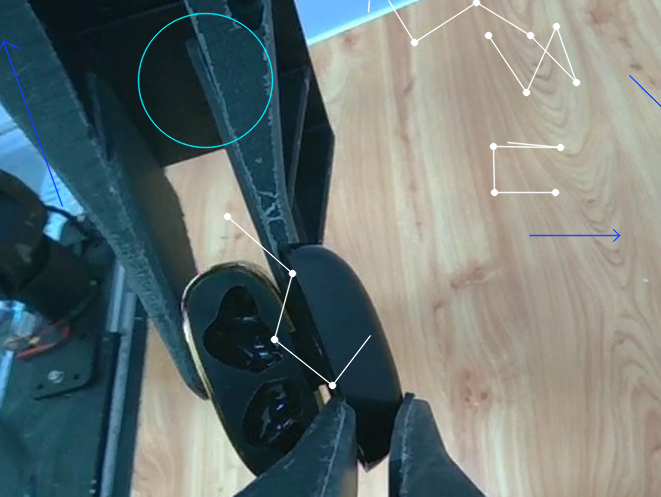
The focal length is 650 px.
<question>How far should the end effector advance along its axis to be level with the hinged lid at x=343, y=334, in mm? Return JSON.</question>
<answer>{"value_mm": 7}</answer>
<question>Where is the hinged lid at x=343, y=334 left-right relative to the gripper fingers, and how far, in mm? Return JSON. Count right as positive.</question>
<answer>{"right_mm": -5}</answer>
